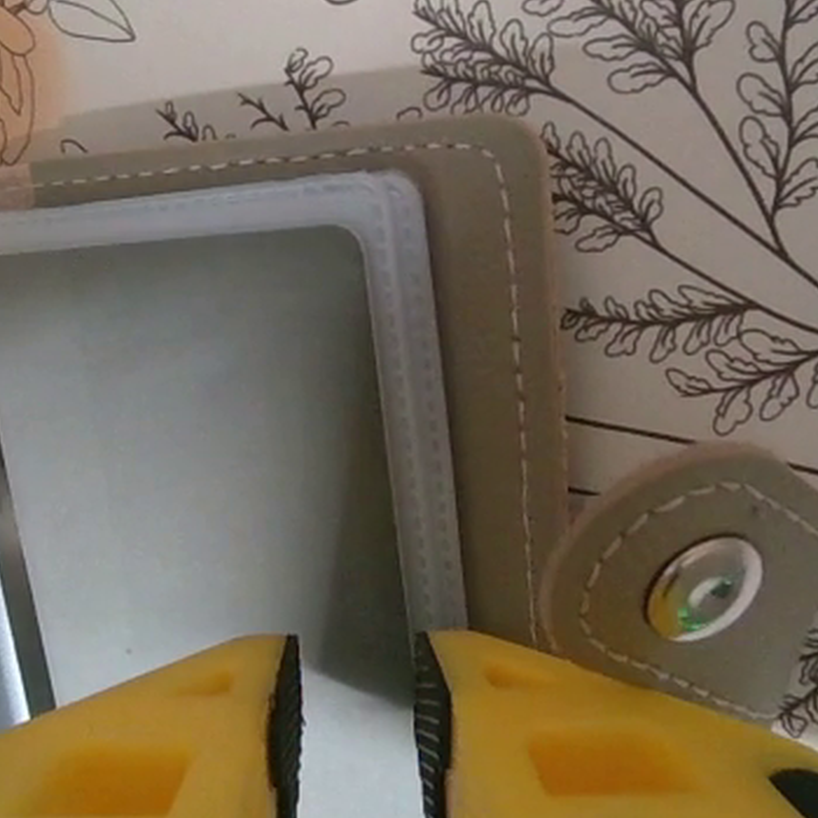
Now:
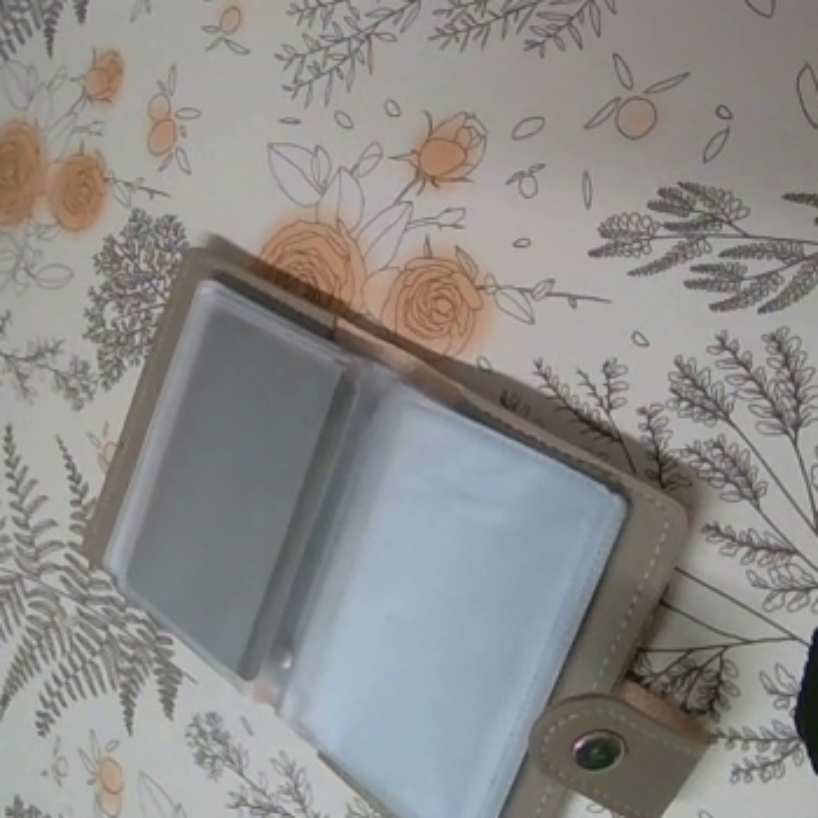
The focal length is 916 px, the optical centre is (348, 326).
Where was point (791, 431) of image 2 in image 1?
[678, 67]
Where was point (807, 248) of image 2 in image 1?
out of view
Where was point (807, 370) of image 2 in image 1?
out of view
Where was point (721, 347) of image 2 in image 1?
out of view
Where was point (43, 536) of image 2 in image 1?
out of view
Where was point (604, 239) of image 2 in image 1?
out of view
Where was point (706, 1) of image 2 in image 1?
out of view
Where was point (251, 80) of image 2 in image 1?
out of view
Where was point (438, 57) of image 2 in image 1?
out of view
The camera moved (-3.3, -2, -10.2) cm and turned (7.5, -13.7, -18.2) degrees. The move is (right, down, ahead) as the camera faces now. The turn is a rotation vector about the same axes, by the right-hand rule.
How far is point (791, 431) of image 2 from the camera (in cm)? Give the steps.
In image 1: (678, 67)
Lens distortion: small
With the camera's turn undone = (678, 67) rotated by (-7.5, 13.7, 18.2) degrees = (996, 330)
Disparity in x = 996 - 791 = 205 px
Pixels from centre = 996 - 348 = 648 px
Depth = (focal length · move right - pixels from centre · move ahead) / disparity = (916 · (-3.3) - 648 · (-10.2)) / 205 = (-3022.8 - (-6609.6)) / 205 = 3586.8 / 205 = 17.5 cm
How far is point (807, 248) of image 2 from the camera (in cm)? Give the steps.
In image 1: out of view, so can't triangulate
Depth ≈ 17.9 cm
